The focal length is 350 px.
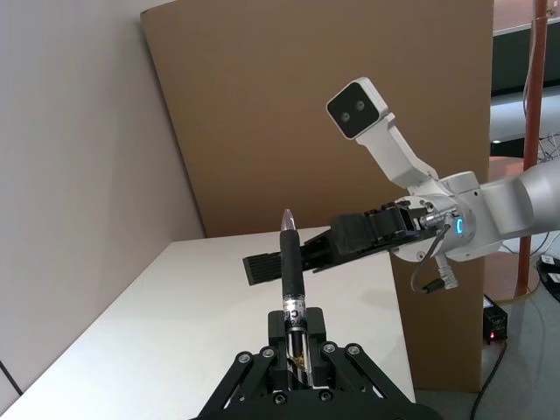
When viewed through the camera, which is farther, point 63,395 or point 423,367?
point 423,367

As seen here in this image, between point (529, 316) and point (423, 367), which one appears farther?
point (529, 316)

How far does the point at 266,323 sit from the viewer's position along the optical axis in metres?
0.50

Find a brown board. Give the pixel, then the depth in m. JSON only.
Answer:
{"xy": [289, 122], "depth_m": 0.737}

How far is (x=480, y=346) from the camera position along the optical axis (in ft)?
2.91

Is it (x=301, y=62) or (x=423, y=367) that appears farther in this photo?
(x=423, y=367)

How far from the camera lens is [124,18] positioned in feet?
2.27

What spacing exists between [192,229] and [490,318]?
1.00 meters

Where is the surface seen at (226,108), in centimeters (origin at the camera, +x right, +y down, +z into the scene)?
(-12.0, -21.3, 75.4)

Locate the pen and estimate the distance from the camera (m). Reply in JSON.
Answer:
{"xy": [290, 267], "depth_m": 0.183}

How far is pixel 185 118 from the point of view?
78.9 centimetres

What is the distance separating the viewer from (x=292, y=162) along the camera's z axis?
30.59 inches

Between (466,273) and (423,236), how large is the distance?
0.64 meters

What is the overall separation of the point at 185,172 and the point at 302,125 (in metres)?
0.34

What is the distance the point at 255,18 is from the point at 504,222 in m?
0.56

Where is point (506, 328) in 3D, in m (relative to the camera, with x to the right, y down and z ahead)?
(0.736, 0.404, 1.117)

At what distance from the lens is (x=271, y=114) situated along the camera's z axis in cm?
73.7

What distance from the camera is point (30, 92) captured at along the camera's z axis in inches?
19.74

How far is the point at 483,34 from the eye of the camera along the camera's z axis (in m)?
0.59
